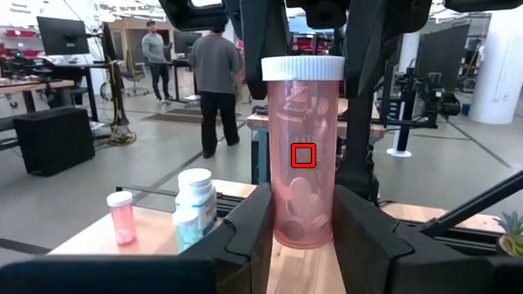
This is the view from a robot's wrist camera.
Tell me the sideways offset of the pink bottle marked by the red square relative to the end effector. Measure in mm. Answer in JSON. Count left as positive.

{"left_mm": 3}

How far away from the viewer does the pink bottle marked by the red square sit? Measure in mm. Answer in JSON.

{"result_mm": 91}

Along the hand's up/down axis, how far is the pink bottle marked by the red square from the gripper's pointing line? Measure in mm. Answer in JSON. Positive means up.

{"up_mm": 22}

